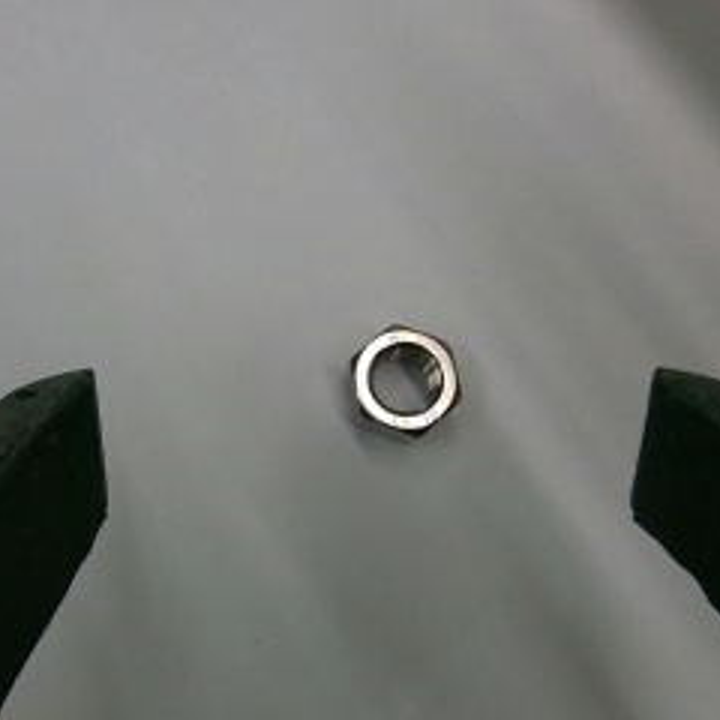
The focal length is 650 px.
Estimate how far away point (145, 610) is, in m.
0.13
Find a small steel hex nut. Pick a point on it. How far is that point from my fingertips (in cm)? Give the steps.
Where the fingertips would meet: at (365, 398), depth ~ 11.2 cm
Small steel hex nut: at (406, 346), depth ~ 13.5 cm
Forward = object depth - fingertip depth = 13.5 - 11.2 = 2.3 cm
Right of the fingertips ~ 1.0 cm
Down from the fingertips ~ -0.9 cm
Straight-line distance = sqrt(forward**2 + right**2 + down**2) = sqrt(2.3**2 + 1.0**2 + (-0.9)**2) = 2.7 cm
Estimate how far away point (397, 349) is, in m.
0.14
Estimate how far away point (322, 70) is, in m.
0.16
